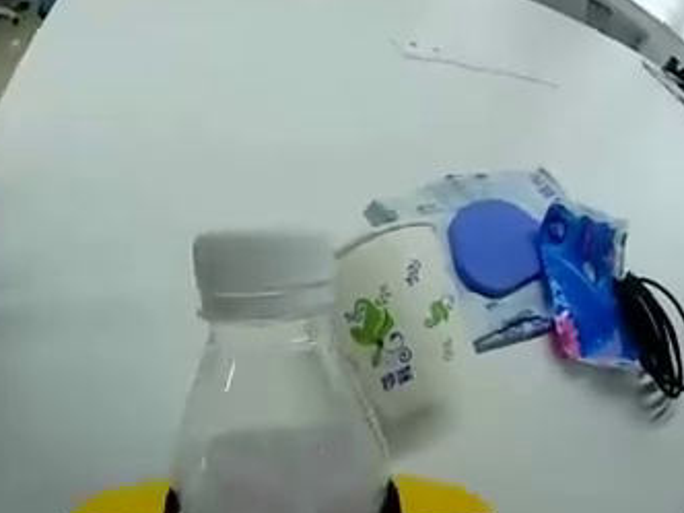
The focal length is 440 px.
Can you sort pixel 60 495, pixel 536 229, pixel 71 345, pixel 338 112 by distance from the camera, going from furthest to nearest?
pixel 338 112
pixel 536 229
pixel 71 345
pixel 60 495

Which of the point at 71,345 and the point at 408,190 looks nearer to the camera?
the point at 71,345

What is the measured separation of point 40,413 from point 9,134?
249 millimetres

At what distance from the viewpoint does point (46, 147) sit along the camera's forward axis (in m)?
0.278

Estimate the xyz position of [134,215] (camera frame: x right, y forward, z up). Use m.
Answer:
(-0.132, 0.258, 0.028)

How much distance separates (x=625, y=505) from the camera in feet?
0.708

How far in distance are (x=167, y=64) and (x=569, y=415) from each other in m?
0.454

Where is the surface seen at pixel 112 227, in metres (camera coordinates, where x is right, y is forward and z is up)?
(-0.144, 0.248, 0.020)

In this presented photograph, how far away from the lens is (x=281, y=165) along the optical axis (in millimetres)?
318

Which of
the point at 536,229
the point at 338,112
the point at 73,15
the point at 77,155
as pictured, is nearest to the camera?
the point at 77,155

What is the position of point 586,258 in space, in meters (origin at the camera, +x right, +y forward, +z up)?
(0.199, 0.314, 0.002)

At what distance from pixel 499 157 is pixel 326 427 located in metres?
0.386

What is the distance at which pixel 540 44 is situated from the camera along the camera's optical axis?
750 mm

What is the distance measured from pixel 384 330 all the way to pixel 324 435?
113mm

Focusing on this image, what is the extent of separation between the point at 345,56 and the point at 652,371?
429 mm

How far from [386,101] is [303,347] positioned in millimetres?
376

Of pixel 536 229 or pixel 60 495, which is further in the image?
pixel 536 229

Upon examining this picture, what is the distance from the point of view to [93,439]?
0.172m

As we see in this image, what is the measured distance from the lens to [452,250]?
0.291 metres

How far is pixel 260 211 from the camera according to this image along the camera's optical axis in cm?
28.5

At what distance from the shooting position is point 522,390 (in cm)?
25.1

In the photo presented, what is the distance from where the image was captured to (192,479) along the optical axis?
0.079m

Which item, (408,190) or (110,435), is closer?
(110,435)
